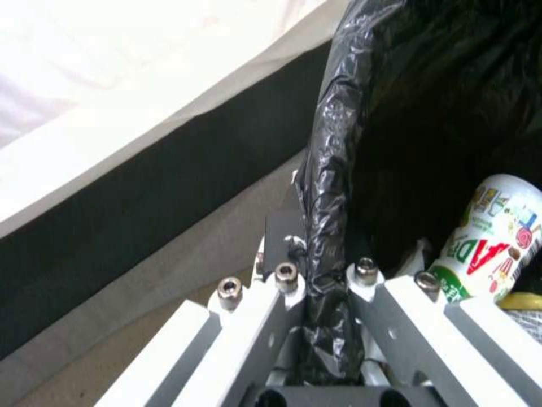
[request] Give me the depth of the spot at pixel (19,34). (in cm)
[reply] 17.7 centimeters
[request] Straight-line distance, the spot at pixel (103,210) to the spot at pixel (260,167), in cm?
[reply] 20.3 centimeters
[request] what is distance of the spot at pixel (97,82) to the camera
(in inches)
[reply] 8.5 inches
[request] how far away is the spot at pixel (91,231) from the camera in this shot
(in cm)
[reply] 29.4 centimeters
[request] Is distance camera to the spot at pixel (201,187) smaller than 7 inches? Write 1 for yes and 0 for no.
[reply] 0
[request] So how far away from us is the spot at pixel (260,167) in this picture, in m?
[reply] 0.401 meters
